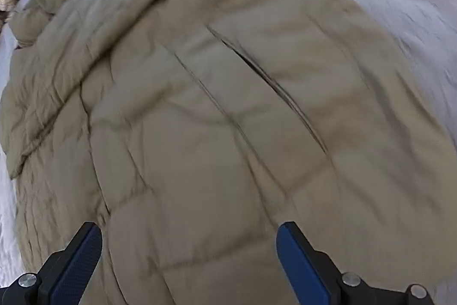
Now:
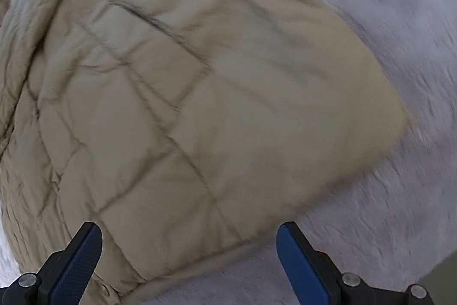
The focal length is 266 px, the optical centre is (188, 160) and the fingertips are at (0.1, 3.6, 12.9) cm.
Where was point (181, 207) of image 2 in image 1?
[267, 290]
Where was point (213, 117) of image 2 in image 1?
[325, 215]
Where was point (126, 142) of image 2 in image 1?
[220, 212]
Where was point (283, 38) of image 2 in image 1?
[411, 159]
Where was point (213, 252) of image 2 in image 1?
out of view
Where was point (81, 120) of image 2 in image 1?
[156, 163]
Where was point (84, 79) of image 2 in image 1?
[170, 119]
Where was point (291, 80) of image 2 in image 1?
[406, 200]
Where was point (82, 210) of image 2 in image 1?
[141, 262]
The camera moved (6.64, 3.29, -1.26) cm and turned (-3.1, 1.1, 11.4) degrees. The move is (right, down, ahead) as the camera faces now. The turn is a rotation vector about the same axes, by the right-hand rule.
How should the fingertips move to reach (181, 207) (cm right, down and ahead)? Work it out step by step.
Match in image 1: (267, 290)
Lens distortion: too large to triangulate
Depth by eye ≈ 16.6 cm
Right of the camera = (x − centre x) × depth ÷ focal length = (181 − 188) × 16.6 ÷ 266 = -0.4 cm
Down from the camera = (y − centre y) × depth ÷ focal length = (207 − 160) × 16.6 ÷ 266 = 2.9 cm
Offset = (right, down, depth) − fingertips = (-0.4, 2.9, 16.6) − (0.1, 3.6, 12.9) = (-0.5, -0.7, 3.7) cm
If I closed now, would that point be between the fingertips? no
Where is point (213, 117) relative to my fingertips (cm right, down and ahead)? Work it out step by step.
Match in image 1: (325, 215)
Lens distortion: too large to triangulate
Depth by eye ≈ 15.1 cm
Right of the camera = (x − centre x) × depth ÷ focal length = (213 − 188) × 15.1 ÷ 266 = 1.4 cm
Down from the camera = (y − centre y) × depth ÷ focal length = (117 − 160) × 15.1 ÷ 266 = -2.4 cm
Offset = (right, down, depth) − fingertips = (1.4, -2.4, 15.1) − (0.1, 3.6, 12.9) = (1.3, -6.0, 2.2) cm
If I closed now, would that point be between the fingertips? no
